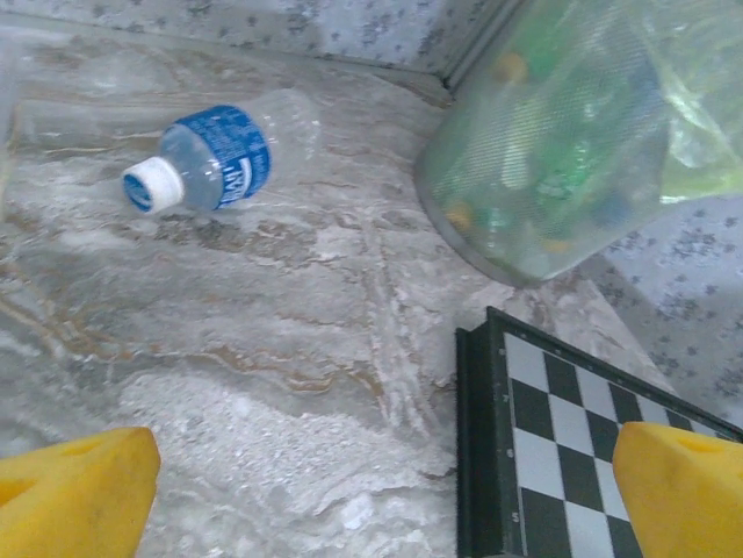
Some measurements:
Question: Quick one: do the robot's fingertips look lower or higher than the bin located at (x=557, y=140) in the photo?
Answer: lower

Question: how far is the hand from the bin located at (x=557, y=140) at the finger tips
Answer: 336 mm

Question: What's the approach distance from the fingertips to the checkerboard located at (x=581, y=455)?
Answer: 180 mm

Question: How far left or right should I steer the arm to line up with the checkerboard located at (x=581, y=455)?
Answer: 148 mm right

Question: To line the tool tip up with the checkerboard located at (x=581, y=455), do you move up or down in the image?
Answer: down

